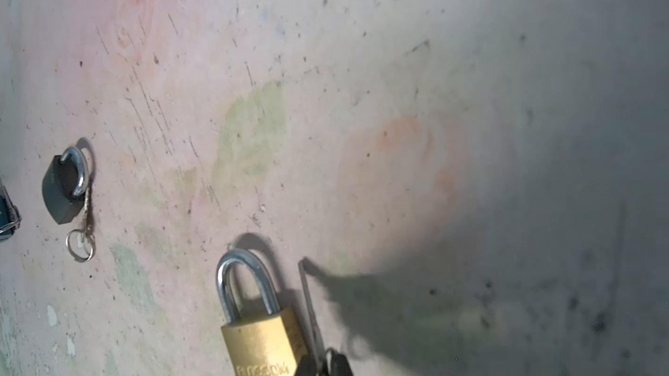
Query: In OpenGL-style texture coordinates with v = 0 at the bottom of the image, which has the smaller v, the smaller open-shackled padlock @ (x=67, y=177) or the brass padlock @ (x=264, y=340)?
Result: the brass padlock
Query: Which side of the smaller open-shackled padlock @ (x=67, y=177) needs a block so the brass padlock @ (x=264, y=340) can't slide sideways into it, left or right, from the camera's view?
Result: right
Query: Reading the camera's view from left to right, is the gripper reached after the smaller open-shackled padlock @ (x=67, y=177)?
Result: yes
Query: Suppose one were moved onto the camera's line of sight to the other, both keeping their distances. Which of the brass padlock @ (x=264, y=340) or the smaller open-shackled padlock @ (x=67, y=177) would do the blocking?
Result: the brass padlock
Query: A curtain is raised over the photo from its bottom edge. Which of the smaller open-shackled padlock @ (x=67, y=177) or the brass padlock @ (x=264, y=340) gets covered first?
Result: the brass padlock
